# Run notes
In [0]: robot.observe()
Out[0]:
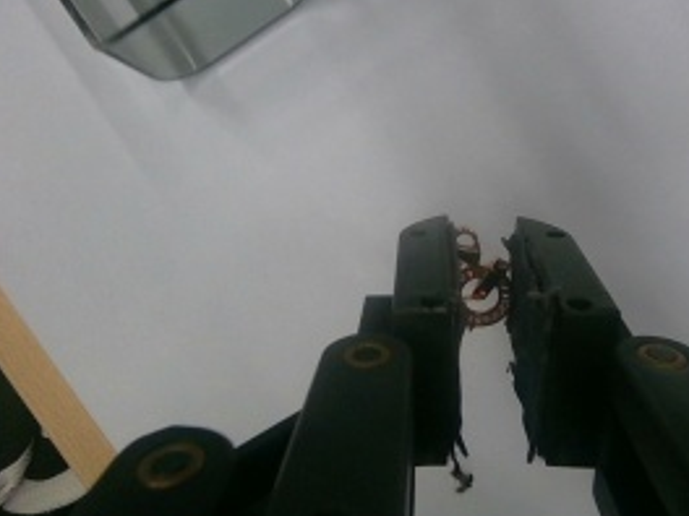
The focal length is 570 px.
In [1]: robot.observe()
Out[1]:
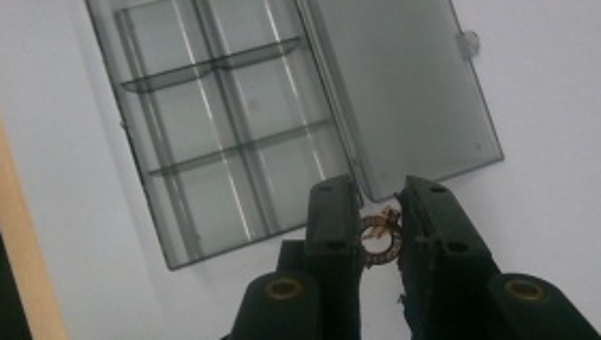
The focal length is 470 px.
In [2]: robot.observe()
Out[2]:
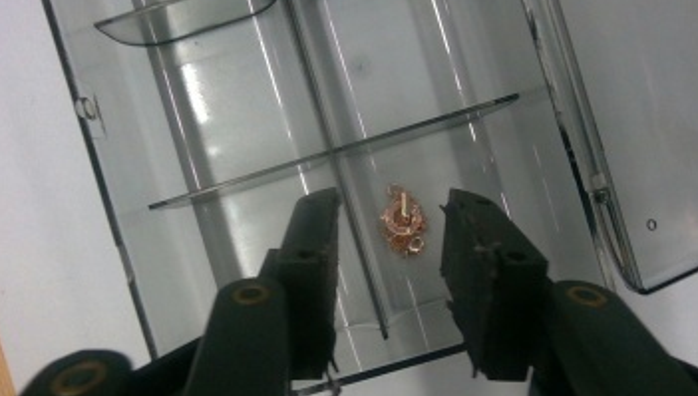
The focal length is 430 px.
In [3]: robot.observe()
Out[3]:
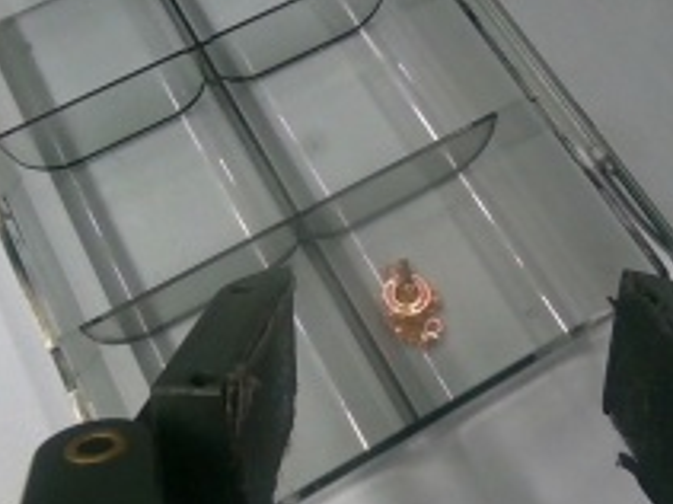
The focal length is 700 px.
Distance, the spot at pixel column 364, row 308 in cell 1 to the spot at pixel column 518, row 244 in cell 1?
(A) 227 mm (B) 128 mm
(B) 128 mm

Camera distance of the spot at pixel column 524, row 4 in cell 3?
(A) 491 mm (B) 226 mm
(B) 226 mm

